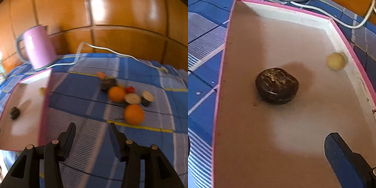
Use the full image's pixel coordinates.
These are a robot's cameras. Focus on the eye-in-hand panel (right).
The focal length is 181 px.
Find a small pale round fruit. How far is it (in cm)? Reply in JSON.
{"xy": [336, 61], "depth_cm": 23.8}
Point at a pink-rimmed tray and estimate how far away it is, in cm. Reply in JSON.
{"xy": [358, 68], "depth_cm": 22.8}
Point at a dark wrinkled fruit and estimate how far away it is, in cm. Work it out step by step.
Position in the image: (276, 85)
Edges: (258, 74), (292, 98)
Apparent span = √((292 − 258)² + (98 − 74)²) = 42 px
Actual span ≈ 4.3 cm
Distance from the camera = focal length × actual span / apparent span = 181 × 4.3 / 42 = 18.5 cm
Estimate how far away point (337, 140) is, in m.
0.097
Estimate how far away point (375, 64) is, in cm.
30.8
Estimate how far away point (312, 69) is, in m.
0.240
